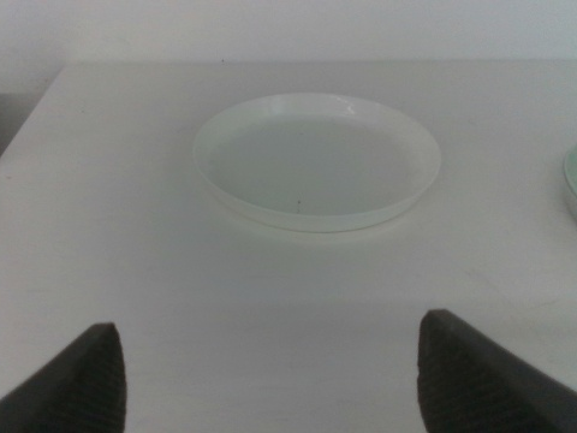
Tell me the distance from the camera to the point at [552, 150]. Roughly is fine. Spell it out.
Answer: forty-five centimetres
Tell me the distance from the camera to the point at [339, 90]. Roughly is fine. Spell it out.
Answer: fifty-four centimetres
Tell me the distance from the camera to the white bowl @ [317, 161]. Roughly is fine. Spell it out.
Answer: forty-two centimetres
